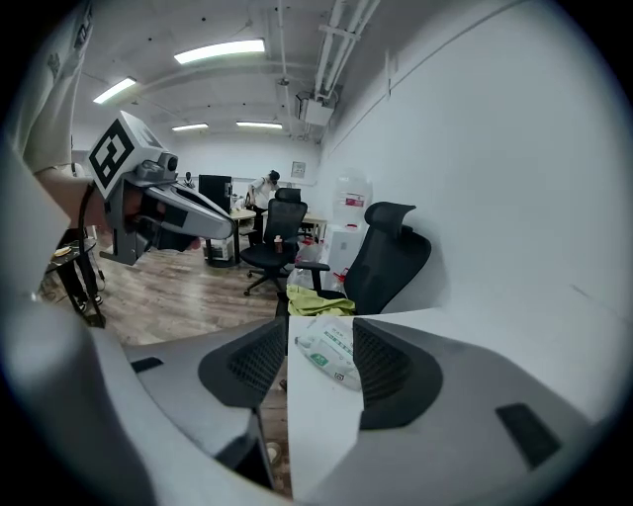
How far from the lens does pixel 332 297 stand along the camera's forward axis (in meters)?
1.067

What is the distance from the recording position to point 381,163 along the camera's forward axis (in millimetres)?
1079

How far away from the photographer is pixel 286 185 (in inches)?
198.69

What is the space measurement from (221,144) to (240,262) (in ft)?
15.912

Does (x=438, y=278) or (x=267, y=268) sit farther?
(x=267, y=268)

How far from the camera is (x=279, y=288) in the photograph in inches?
67.03

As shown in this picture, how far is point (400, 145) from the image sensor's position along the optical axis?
0.826 metres

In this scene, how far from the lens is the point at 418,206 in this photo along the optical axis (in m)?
0.695

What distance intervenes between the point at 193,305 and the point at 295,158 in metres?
5.206

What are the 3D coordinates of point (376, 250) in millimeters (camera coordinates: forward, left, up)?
(856, -341, -10)

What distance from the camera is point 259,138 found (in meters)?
4.298

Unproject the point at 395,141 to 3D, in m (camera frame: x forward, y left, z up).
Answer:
(0.878, -0.552, 0.777)

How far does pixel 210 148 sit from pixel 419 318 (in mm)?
6781

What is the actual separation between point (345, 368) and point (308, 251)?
1.780 meters

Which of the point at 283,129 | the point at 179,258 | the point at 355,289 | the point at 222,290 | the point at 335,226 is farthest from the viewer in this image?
the point at 283,129

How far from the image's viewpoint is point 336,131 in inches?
104.62

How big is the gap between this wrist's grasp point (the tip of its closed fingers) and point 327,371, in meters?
0.246

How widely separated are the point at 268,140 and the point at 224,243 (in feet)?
14.185

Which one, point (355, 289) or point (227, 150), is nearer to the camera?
point (355, 289)

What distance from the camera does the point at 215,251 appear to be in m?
2.109

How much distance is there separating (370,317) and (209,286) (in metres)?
1.899

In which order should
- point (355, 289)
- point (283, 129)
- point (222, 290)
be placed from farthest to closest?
point (283, 129) → point (222, 290) → point (355, 289)

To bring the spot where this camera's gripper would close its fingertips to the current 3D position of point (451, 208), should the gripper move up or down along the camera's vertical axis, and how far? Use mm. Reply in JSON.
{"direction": "up", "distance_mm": 225}

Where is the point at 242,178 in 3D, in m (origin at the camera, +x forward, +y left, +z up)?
(4.706, 2.707, 2.515)

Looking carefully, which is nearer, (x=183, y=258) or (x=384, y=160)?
(x=384, y=160)

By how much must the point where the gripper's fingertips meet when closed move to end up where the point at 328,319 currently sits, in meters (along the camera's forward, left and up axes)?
(0.250, -0.032, -0.126)

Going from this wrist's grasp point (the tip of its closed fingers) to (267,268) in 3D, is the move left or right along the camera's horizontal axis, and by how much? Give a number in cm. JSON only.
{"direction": "left", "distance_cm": 50.3}
